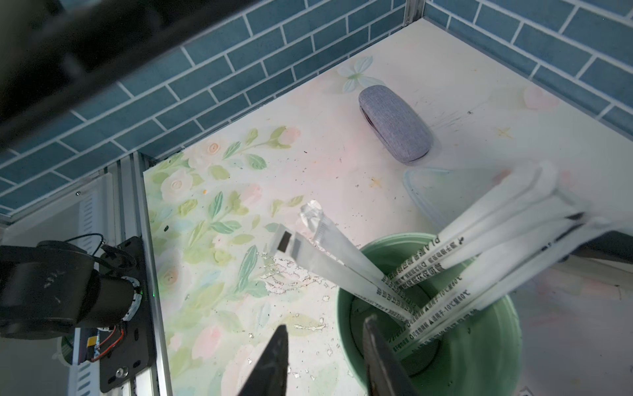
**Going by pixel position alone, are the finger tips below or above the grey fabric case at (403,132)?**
below

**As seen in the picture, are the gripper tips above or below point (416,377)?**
above

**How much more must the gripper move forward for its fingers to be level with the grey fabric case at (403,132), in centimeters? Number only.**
29.5

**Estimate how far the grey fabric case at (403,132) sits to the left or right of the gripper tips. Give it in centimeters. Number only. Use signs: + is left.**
-12.8

